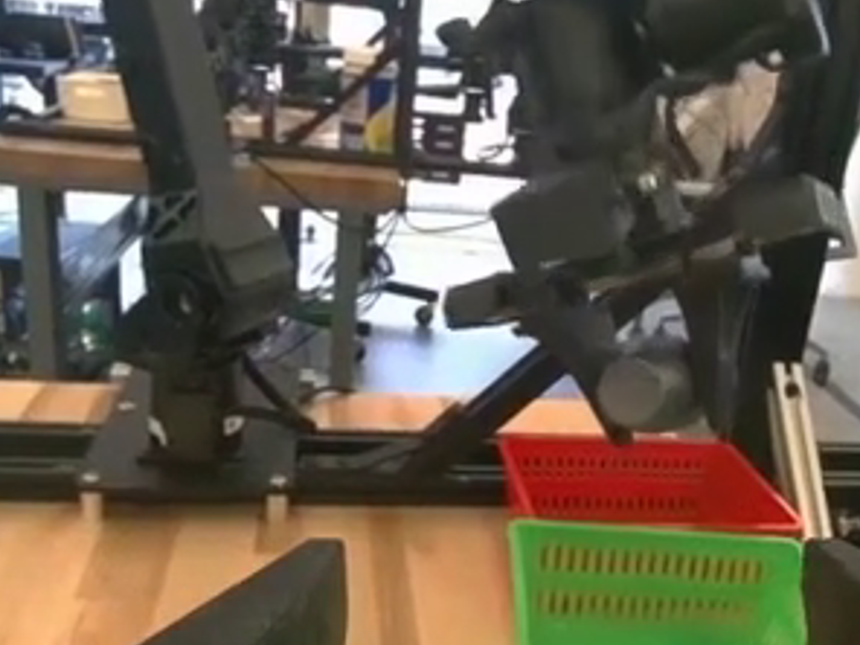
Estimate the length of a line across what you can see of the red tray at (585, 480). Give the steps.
Physical span ~ 16.2 cm
Edges: (507, 470), (776, 492)
Span in the image = sqrt((776 - 507)**2 + (492 - 470)**2) = 270 px
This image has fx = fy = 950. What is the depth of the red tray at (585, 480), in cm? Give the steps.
Distance from the camera = focal length * physical span / span in the image = 950 * 16.2 / 270 = 57.0 cm
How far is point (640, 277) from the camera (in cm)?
41.6
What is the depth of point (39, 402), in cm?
69.3
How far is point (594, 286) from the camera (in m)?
0.422
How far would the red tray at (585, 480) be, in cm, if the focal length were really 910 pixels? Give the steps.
Distance from the camera = focal length * physical span / span in the image = 910 * 16.2 / 270 = 54.6 cm
